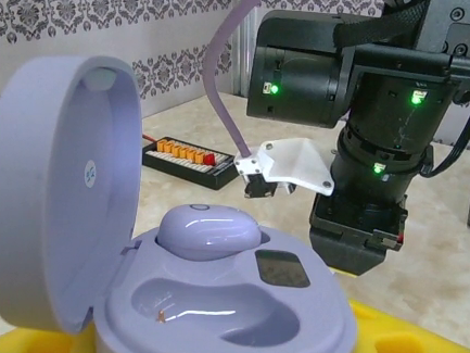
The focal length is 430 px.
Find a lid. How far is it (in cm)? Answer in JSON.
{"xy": [59, 203], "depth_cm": 6.8}
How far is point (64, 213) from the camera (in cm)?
7.1
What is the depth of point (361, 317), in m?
0.075
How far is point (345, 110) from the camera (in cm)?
26.2
